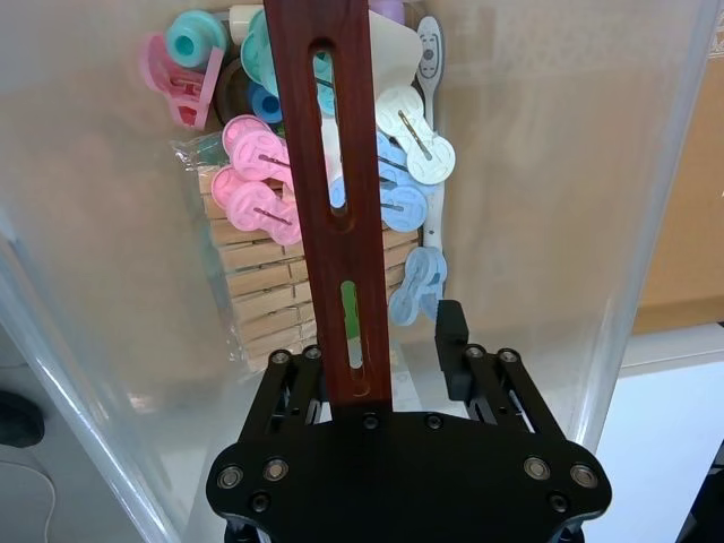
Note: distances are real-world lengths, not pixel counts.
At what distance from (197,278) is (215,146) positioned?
0.326 ft

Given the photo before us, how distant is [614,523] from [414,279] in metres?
0.395

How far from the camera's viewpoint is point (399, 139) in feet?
0.732

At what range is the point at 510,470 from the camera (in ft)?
0.356

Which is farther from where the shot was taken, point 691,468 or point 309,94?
point 691,468

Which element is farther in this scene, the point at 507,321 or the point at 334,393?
the point at 507,321

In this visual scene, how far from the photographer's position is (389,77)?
0.707ft

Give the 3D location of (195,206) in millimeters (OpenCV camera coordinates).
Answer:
(-99, -39, 265)

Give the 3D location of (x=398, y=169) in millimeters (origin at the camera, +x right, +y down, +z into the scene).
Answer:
(20, -54, 232)

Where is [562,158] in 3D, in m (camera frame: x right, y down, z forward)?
(0.132, -0.074, 0.287)

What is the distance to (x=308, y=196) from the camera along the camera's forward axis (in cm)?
10.3

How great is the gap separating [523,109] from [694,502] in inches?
18.19

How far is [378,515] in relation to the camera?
3.90 inches

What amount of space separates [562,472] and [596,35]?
24.8cm

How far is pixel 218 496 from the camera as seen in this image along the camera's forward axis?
0.344ft

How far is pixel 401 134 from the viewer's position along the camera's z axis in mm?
222

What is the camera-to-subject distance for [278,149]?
207mm

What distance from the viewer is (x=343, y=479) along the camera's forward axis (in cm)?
10.8

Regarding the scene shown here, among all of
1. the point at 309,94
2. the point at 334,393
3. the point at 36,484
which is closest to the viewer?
the point at 309,94

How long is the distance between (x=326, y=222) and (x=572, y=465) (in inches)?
3.38

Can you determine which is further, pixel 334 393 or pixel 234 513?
pixel 334 393

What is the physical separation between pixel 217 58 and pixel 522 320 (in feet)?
0.911

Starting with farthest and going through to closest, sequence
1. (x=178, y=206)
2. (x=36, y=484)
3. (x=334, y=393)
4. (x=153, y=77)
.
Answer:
(x=36, y=484) → (x=178, y=206) → (x=153, y=77) → (x=334, y=393)
